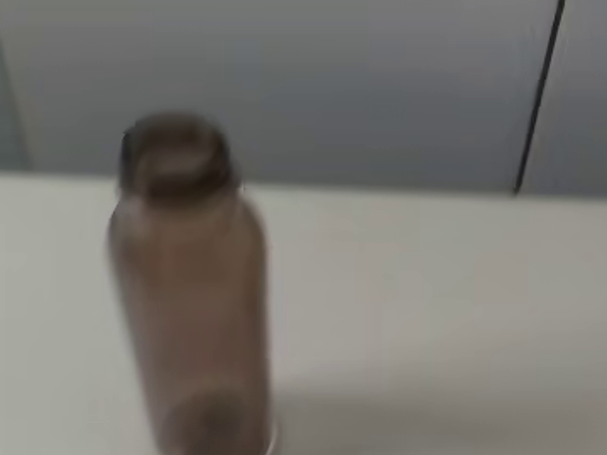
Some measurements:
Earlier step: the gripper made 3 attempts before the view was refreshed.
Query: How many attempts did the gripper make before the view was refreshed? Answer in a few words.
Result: 3 attempts
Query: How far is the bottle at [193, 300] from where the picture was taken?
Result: 40.2 cm.
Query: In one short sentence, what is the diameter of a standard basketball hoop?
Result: A standard basketball hoop is 18 inches (about 46 cm) across.
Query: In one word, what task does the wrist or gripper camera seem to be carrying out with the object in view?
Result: Grasping
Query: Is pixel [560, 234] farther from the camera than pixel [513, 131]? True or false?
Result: False.
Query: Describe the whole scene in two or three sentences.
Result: A blurry brownish bottle with a darker top stands on a pale, plain surface, left of center. Behind the surface is a smooth grey panel with a thin dark line running down it on the right. A soft shadow falls across the surface at the lower right.
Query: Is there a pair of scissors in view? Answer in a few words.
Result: No, there isn't.
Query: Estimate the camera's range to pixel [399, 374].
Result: 57.6 cm.
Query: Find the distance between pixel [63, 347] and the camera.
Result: 57.9 cm.
